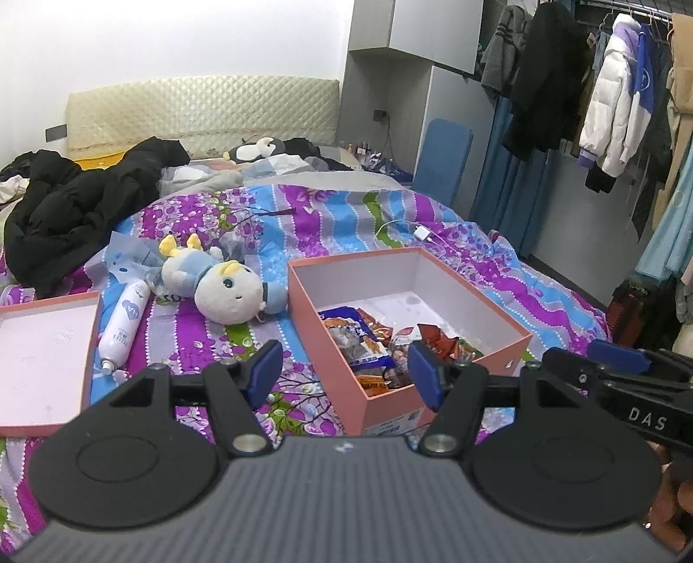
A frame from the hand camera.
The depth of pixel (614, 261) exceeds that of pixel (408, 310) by 98.8 cm.
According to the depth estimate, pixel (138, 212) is 72.6 cm from the camera.
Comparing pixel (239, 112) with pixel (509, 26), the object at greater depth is pixel (239, 112).
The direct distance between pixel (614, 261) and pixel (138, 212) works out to 263.1 cm.
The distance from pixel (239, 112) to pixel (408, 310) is 175.8 cm.
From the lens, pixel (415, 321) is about 67.8 cm away.
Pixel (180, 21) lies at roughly 136.1 cm from the camera.
